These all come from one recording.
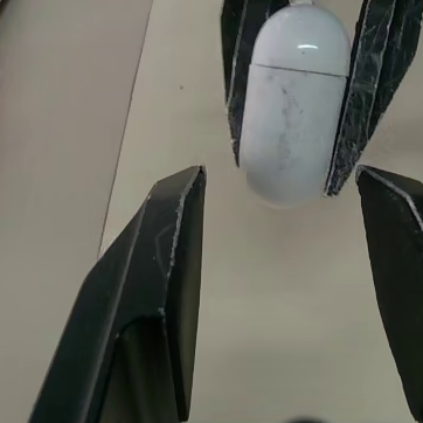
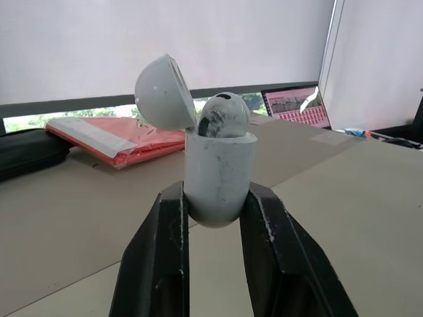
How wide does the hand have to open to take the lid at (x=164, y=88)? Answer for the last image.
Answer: About 0.015 metres.
